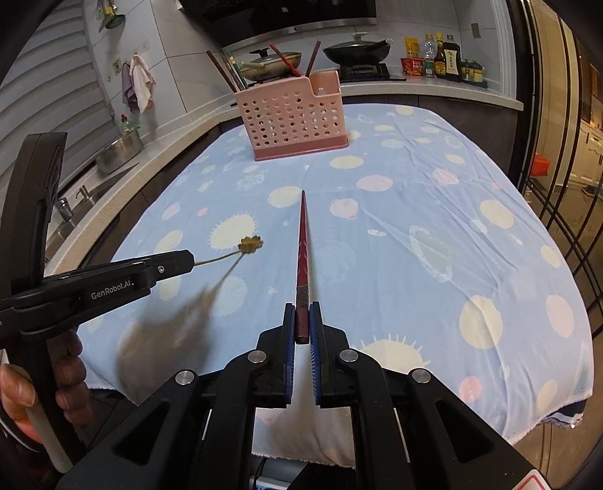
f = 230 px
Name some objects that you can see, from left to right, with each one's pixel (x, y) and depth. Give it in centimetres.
- clear plastic bottle: [127, 126]; 77.4 cm
- stainless steel pot: [267, 66]; 77.7 cm
- pink plastic basket: [290, 116]; 35.9 cm
- black gas stove: [379, 72]; 78.2 cm

